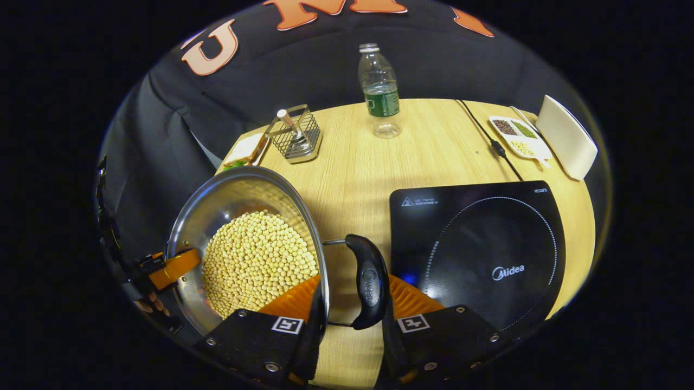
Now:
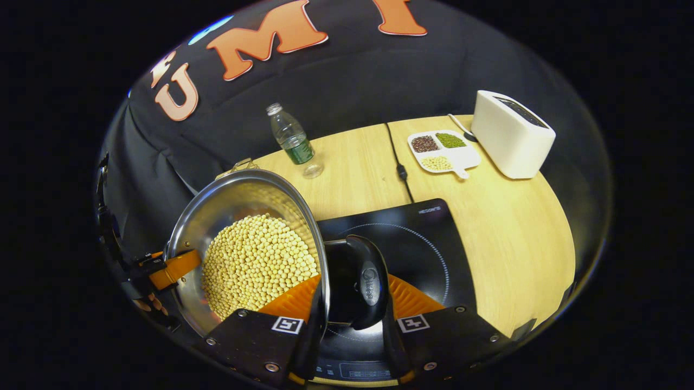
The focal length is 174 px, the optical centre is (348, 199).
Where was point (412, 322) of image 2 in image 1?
on the gripper
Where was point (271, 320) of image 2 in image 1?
on the gripper
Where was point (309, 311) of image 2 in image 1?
on the gripper
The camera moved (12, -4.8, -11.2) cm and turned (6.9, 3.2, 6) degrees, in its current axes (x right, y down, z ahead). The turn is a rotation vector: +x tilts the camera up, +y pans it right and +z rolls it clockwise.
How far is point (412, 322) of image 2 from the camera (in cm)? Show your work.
In image 1: it moves with the camera, so can't triangulate
Depth by eye: about 5.9 cm
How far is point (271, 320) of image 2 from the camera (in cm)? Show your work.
In image 1: it moves with the camera, so can't triangulate
Depth by eye: about 6.0 cm
